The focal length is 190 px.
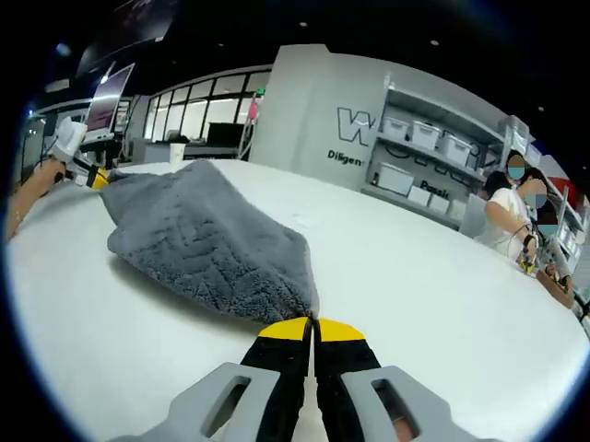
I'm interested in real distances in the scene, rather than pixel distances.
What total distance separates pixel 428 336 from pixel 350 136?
2594 millimetres

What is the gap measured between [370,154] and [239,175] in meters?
1.509

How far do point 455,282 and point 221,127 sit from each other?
4117 mm

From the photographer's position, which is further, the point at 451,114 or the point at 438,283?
the point at 451,114

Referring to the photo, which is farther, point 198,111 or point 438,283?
point 198,111

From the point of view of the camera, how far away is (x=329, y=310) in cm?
16.3

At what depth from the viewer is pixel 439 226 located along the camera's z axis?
2.293 ft

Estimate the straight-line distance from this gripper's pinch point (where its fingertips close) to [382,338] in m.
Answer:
0.067

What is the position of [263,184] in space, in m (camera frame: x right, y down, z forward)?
(-0.126, -0.137, 0.575)

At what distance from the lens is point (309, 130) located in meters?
2.434

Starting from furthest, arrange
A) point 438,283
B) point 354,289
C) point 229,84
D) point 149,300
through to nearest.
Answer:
point 229,84, point 438,283, point 354,289, point 149,300

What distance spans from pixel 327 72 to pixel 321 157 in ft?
4.362

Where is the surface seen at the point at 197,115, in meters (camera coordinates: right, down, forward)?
(-2.547, -2.723, 3.544)

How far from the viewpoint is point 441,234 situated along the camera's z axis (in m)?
0.582

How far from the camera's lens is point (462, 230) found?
3.588ft

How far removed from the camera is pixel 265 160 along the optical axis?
8.589ft

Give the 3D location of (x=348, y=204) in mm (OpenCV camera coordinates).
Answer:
(134, -75, 579)

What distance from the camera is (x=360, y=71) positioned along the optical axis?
6.393 ft

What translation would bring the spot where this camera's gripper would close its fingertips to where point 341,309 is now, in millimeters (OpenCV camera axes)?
(23, 18, 38)

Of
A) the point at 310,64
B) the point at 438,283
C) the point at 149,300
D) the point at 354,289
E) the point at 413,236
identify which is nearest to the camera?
the point at 149,300

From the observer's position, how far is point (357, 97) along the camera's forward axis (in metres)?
2.107

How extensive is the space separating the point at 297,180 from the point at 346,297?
682 mm

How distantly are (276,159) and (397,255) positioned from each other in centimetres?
254.4

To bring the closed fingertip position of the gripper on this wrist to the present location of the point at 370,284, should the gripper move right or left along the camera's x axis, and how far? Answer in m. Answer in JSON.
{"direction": "right", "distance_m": 0.066}

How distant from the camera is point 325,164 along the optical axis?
2525 millimetres

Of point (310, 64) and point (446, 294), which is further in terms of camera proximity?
point (310, 64)

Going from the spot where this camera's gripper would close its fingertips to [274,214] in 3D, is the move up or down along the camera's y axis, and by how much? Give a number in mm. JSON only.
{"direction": "up", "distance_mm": 84}
